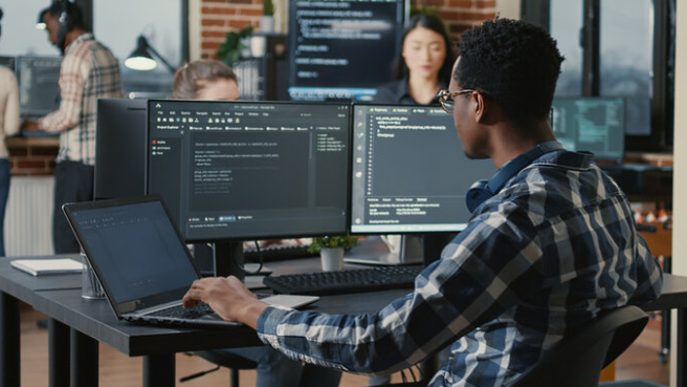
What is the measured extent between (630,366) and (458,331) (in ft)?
10.7

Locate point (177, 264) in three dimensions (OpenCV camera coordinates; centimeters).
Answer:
(-33, 14, 207)

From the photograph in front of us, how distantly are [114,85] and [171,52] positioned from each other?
63.5 inches

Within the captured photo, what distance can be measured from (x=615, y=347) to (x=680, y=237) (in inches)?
76.4

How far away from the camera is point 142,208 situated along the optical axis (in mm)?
2067

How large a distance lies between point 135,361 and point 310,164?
7.98 ft

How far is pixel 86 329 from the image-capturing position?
6.21 ft

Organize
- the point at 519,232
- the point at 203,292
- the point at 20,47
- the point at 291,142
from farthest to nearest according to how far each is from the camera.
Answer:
the point at 20,47
the point at 291,142
the point at 203,292
the point at 519,232

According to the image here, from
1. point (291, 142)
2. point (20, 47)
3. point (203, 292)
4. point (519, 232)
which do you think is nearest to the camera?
point (519, 232)

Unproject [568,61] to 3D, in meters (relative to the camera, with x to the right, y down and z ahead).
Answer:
(1.24, -0.73, 5.76)

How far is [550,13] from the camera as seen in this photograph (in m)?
5.92

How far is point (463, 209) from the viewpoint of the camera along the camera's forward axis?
2.54 m

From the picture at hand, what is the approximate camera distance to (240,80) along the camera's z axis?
5782 mm

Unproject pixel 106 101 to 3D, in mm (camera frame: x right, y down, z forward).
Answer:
(-538, -209, 2380)

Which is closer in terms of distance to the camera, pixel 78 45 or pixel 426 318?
pixel 426 318

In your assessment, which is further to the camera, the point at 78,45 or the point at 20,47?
the point at 20,47

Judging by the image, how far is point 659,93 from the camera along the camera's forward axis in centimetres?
521

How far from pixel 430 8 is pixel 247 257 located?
3.32 meters

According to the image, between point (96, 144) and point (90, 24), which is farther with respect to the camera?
point (90, 24)

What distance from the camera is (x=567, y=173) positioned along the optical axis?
1506 mm

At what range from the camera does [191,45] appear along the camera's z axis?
658 centimetres

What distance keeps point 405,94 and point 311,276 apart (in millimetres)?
2009

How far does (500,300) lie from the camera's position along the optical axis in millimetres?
1410
